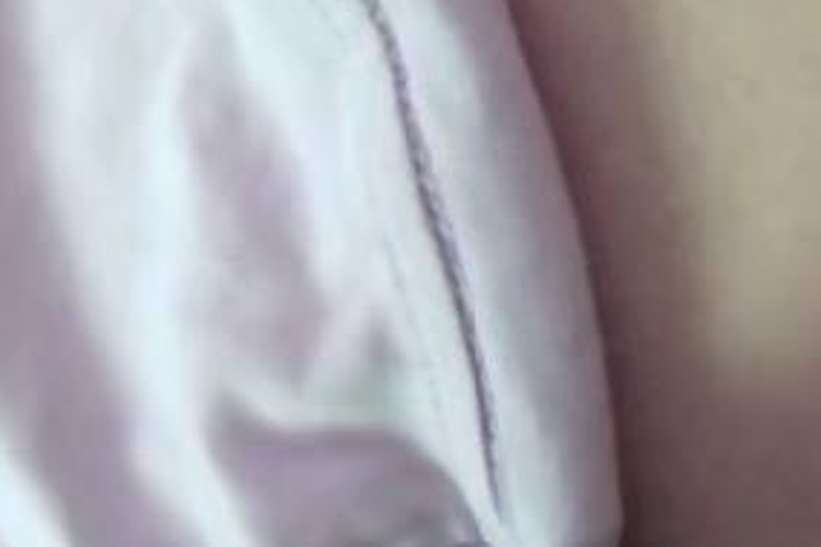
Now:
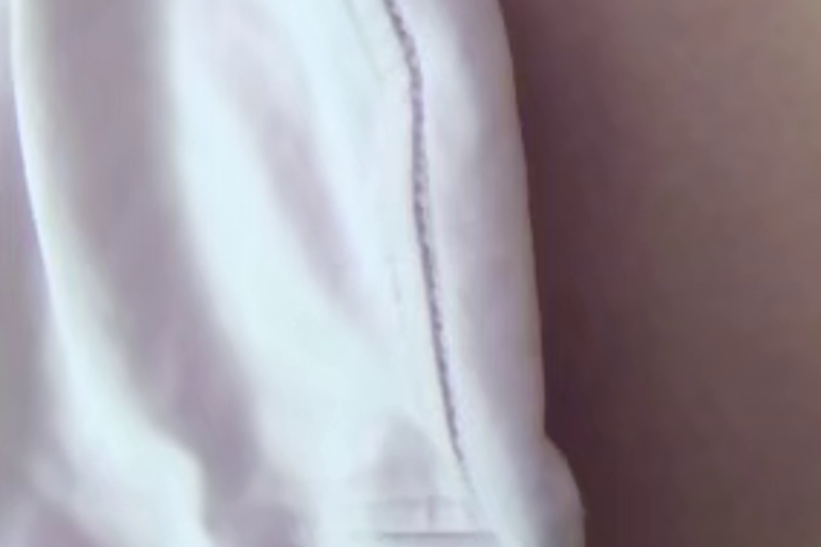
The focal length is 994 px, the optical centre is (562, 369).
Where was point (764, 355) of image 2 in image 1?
[742, 393]
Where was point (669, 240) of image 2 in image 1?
[618, 241]
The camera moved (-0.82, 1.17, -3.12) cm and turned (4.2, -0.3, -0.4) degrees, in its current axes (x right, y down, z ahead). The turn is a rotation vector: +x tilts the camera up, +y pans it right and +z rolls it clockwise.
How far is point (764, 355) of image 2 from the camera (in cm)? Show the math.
Match in image 1: (742, 393)
Lens distortion: small
With the camera's turn undone = (742, 393) rotated by (-4.2, 0.3, 0.4) degrees = (748, 468)
Shift in y = 468 - 355 = 113 px
Pixels from centre = 468 - 369 = 99 px
Depth = (focal length * move down - pixels from centre * move ahead) / shift = (994 * 1.17 - 99 * (-3.12)) / 113 = (1162.98 - (-308.88)) / 113 = 1471.86 / 113 = 13.0 cm
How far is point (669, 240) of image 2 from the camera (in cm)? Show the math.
Match in image 1: (618, 241)
Lens distortion: small
With the camera's turn undone = (618, 241) rotated by (-4.2, 0.3, 0.4) degrees = (623, 315)
Shift in y = 315 - 240 = 75 px
Pixels from centre = 315 - 369 = -54 px
Depth = (focal length * move down - pixels from centre * move ahead) / shift = (994 * 1.17 - (-54) * (-3.12)) / 75 = (1162.98 - 168.48) / 75 = 994.5 / 75 = 13.3 cm
